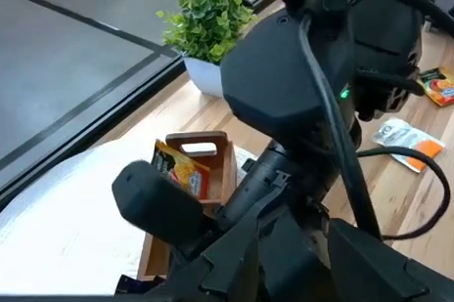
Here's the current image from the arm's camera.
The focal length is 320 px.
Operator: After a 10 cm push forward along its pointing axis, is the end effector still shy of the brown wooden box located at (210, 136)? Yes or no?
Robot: Yes.
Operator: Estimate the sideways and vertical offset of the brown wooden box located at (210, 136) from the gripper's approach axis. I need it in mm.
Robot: 80 to the left, 24 down
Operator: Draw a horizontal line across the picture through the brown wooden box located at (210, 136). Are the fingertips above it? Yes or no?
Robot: No.
